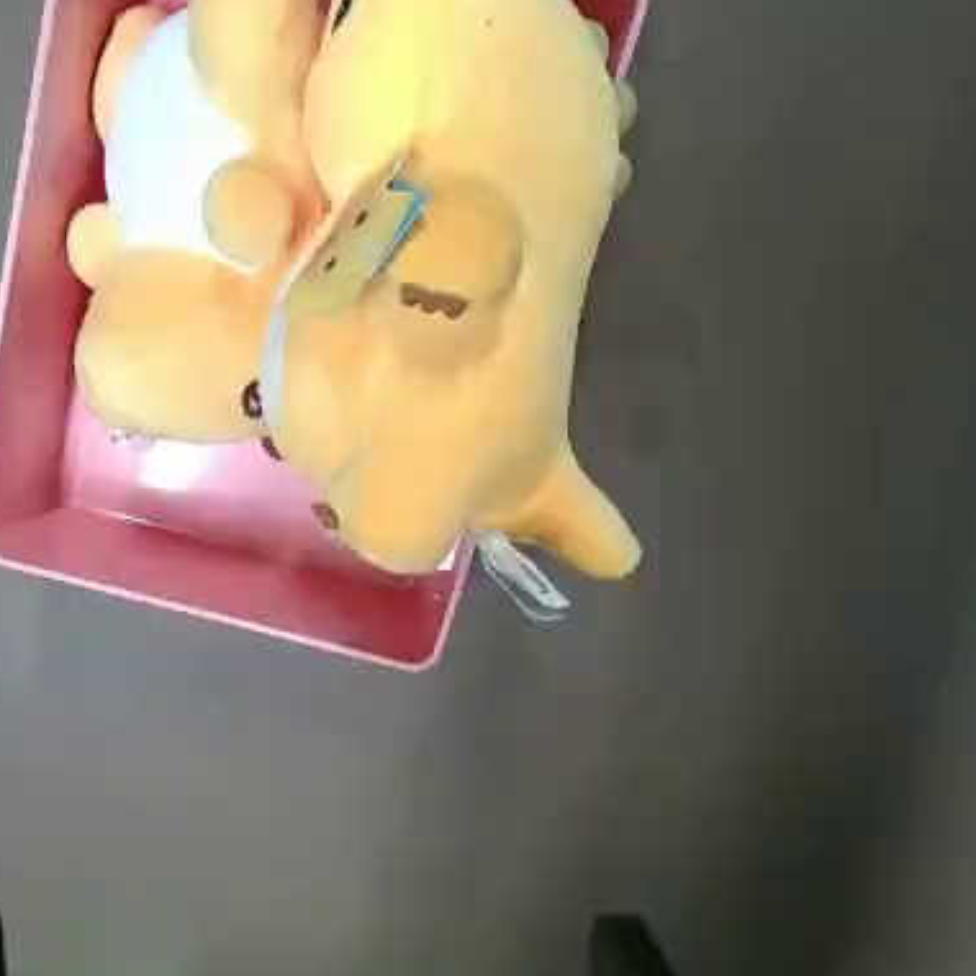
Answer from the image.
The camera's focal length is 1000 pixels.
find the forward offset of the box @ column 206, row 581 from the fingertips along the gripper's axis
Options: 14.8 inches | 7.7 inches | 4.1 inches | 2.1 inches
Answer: 14.8 inches
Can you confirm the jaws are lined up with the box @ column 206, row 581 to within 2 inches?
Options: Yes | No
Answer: No
